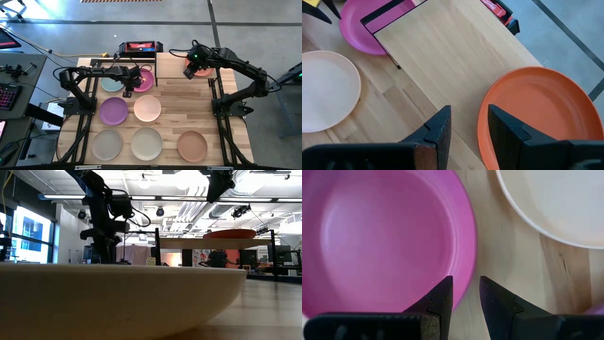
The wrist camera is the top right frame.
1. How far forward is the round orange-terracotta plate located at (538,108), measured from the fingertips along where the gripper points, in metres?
0.122m
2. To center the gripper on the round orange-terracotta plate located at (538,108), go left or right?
right
